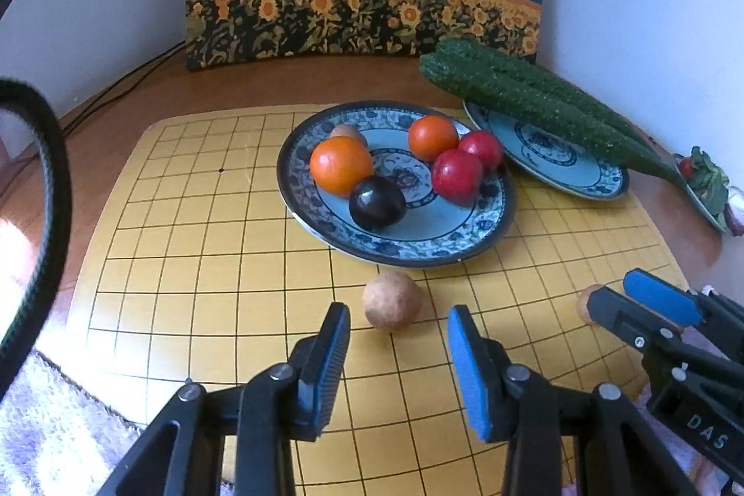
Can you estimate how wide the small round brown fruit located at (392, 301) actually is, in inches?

That'd be about 1.0 in.

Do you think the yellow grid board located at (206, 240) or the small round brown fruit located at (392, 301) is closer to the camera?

The small round brown fruit, I think.

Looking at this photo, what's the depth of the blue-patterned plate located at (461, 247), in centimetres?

The camera is 16.2 cm from the blue-patterned plate located at (461, 247).

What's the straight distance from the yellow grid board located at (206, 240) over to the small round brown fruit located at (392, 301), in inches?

It comes to 4.3 in.

